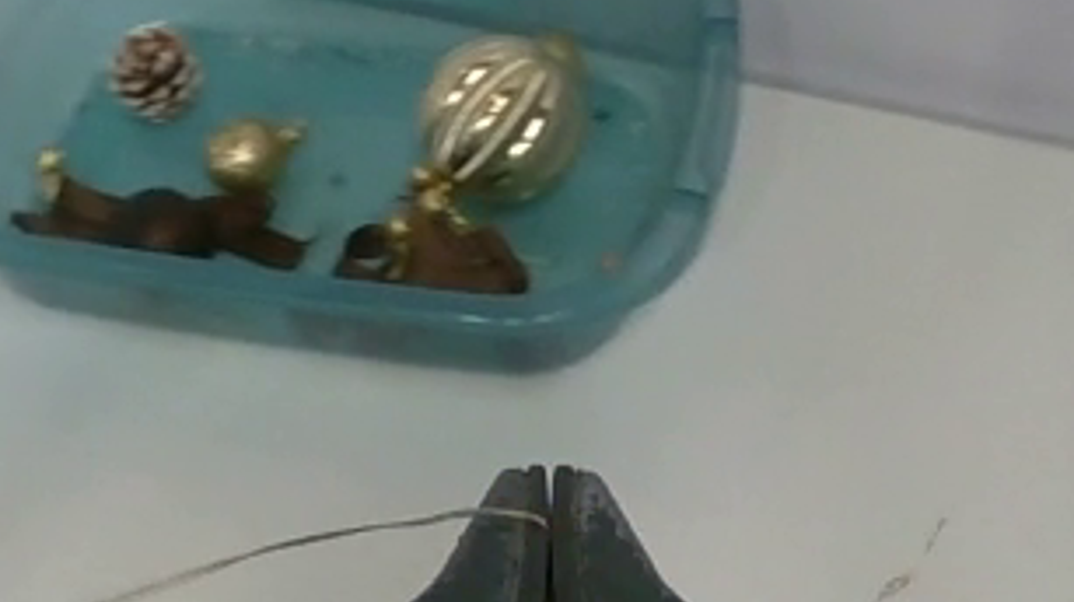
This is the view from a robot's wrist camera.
Which horizontal direction in the camera image points from the pine cone toward the gold ball ornament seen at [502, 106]: right or left?
Right
From the camera's view, which side of the gold ball ornament faces away from the pine cone, left or right, so a sideways reach there won't hit the pine cone?
Right
